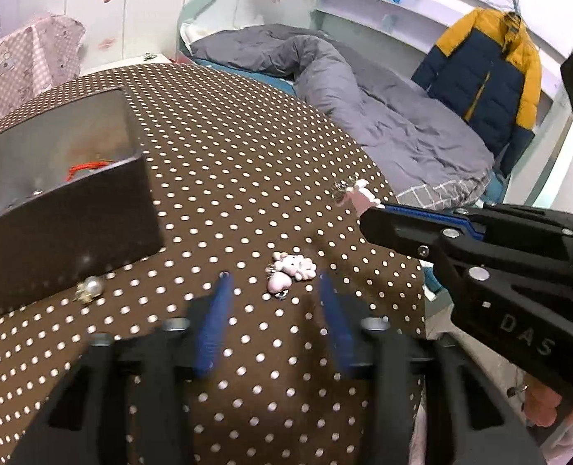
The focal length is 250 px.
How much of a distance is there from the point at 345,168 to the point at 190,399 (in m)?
0.22

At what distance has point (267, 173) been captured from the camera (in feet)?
0.65

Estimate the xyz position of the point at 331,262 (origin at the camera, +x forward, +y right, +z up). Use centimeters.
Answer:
(16.1, 2.9, -1.9)

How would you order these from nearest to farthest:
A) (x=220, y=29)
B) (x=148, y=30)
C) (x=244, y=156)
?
(x=244, y=156), (x=148, y=30), (x=220, y=29)

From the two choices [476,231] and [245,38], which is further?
[245,38]

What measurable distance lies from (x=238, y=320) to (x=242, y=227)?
0.06 meters

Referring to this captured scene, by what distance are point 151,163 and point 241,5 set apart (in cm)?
183.9

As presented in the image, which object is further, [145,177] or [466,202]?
[466,202]

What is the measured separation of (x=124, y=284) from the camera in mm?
119

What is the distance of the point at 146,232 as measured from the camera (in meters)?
0.12

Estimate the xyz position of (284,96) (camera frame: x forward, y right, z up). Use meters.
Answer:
(0.303, -0.001, 0.179)

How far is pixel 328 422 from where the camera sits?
0.10 metres

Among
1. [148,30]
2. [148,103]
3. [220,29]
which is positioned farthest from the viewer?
[220,29]

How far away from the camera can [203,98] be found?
0.26 m

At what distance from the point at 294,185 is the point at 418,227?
0.12 metres

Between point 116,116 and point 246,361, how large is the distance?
174mm

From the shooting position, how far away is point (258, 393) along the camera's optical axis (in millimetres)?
104

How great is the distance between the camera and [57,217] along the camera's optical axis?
0.07 m

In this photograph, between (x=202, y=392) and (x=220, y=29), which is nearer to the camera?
(x=202, y=392)

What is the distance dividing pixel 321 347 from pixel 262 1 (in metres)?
2.06

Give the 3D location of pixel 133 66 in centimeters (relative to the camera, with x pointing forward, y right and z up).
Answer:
(28.4, -23.9, 25.7)

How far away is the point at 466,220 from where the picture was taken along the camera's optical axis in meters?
0.10

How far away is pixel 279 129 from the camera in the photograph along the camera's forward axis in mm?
247
